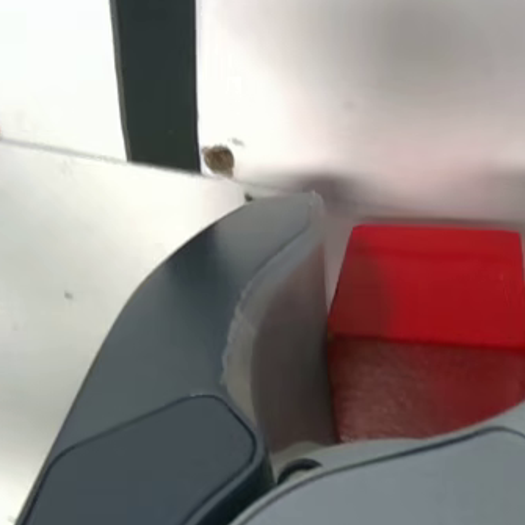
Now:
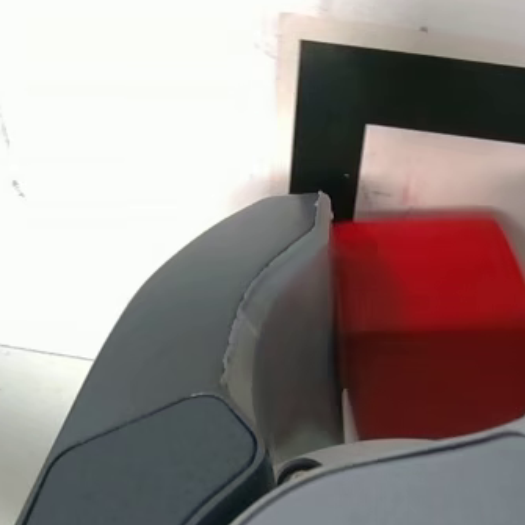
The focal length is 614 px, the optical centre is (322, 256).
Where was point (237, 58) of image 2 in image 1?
out of view
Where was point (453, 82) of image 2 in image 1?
out of view
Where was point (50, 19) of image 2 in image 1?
out of view
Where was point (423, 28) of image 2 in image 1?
out of view
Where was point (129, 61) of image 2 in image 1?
out of view
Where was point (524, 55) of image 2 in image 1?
out of view
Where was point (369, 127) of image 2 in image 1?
out of view
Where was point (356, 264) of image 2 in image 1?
moved
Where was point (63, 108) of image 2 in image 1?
out of view
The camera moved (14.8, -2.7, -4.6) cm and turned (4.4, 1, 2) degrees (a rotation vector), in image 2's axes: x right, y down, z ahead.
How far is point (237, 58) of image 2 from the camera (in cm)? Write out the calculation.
In image 1: out of view, so can't triangulate
Depth by eye ≈ 14.8 cm
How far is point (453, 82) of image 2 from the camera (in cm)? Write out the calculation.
In image 1: out of view, so can't triangulate
Depth by eye ≈ 14.6 cm
